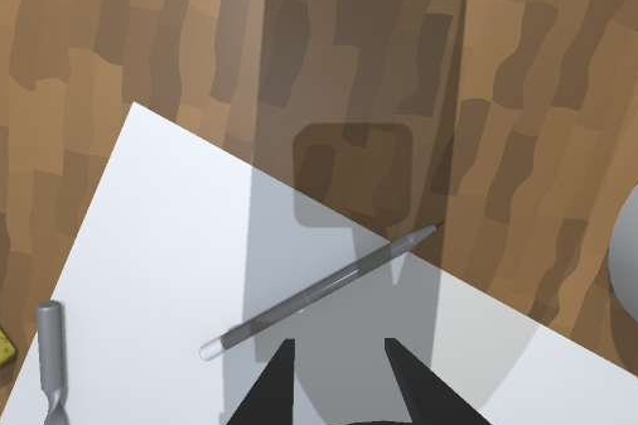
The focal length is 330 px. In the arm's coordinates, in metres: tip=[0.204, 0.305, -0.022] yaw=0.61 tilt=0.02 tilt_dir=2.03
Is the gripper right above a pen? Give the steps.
Pen: pixel (315, 291)
Going straight down, the gripper lands at: (332, 307)
Offset right in the image ≈ -0.009 m
Offset up in the image ≈ 0.011 m
Image right, in the arm's axes = (cos(yaw), sin(yaw)) = (cos(0.61), sin(0.61)) = (0.820, 0.573)
Image up, in the arm's axes = (-sin(yaw), cos(yaw)) = (-0.573, 0.820)
Move = offset right · image right + offset up · image up = -0.009 · (0.820, 0.573) + 0.011 · (-0.573, 0.820) = (-0.014, 0.004) m
Target = tip + move = (0.204, 0.305) + (-0.014, 0.004) = (0.190, 0.309) m
Distance to move = √((-0.014)² + 0.004²) = 0.015 m
Lined up (within 0.02 m)? 0.015 < 0.02, so yes
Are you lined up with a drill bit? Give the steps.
Drill bit: pixel (52, 382)
Going straight down, the gripper lands at: (332, 307)
Offset right in the image ≈ -0.148 m
Offset up in the image ≈ -0.037 m
Image right, in the arm's axes = (cos(yaw), sin(yaw)) = (cos(0.61), sin(0.61)) = (0.820, 0.573)
Image up, in the arm's axes = (-sin(yaw), cos(yaw)) = (-0.573, 0.820)
Move = offset right · image right + offset up · image up = -0.148 · (0.820, 0.573) + (-0.037) · (-0.573, 0.820) = (-0.100, -0.115) m
Target = tip + move = (0.204, 0.305) + (-0.100, -0.115) = (0.104, 0.190) m
Distance to move = √((-0.100)² + (-0.115)²) = 0.152 m
Lined up (within 0.02 m)? 0.152 ≥ 0.02, so no
